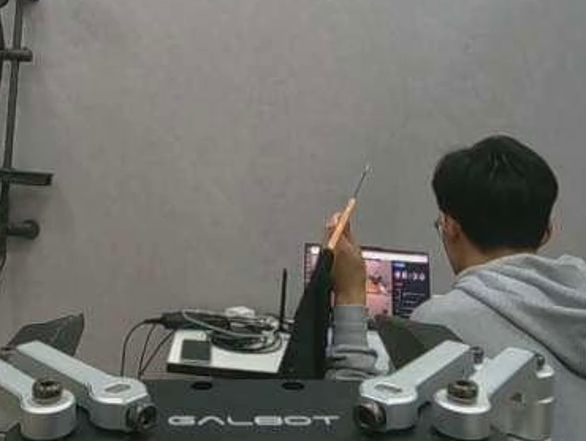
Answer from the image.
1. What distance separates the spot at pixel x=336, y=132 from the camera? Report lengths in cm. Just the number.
190.9
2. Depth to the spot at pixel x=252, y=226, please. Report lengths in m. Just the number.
1.911
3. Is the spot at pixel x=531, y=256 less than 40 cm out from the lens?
no
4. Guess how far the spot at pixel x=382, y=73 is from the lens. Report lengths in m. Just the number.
1.906
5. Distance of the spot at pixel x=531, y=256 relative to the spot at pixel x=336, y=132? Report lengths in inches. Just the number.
39.4
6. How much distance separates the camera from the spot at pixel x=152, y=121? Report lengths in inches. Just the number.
72.8
